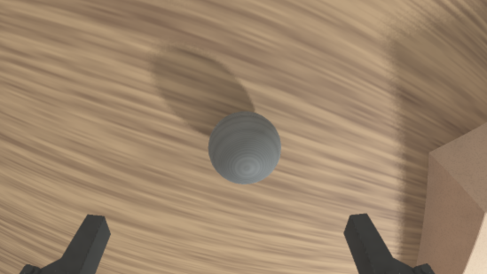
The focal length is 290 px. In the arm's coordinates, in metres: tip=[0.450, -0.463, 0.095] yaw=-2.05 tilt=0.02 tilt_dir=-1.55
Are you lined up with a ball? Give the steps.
Ball: at (244, 147)
Spot straight below the gripper: (225, 173)
Gap right in the picture ≈ 0.009 m
Gap up in the picture ≈ 0.017 m
Picture right, in the arm's axes = (cos(yaw), sin(yaw)) = (cos(-2.05), sin(-2.05)) = (-0.461, -0.887)
Picture up, in the arm's axes = (-sin(yaw), cos(yaw)) = (0.887, -0.461)
Move = gap right · picture right + gap up · picture up = 0.009 · (-0.461, -0.887) + 0.017 · (0.887, -0.461) = (0.011, -0.016) m
Goal = tip + move = (0.450, -0.463) + (0.011, -0.016) = (0.461, -0.479) m
Distance to move = √(0.011² + (-0.016)²) = 0.019 m
Lined up (within 0.02 m)? 0.019 < 0.02, so yes
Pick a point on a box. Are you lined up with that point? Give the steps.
Box: at (464, 216)
Spot straight below the gripper: (225, 173)
Gap right in the picture ≈ 0.178 m
Gap up in the picture ≈ -0.041 m
Picture right, in the arm's axes = (cos(yaw), sin(yaw)) = (cos(-2.05), sin(-2.05)) = (-0.461, -0.887)
Picture up, in the arm's axes = (-sin(yaw), cos(yaw)) = (0.887, -0.461)
Move = gap right · picture right + gap up · picture up = 0.178 · (-0.461, -0.887) + (-0.041) · (0.887, -0.461) = (-0.118, -0.139) m
Goal = tip + move = (0.450, -0.463) + (-0.118, -0.139) = (0.332, -0.602) m
Distance to move = √((-0.118)² + (-0.139)²) = 0.182 m
Lined up (within 0.02 m)? 0.182 ≥ 0.02, so no
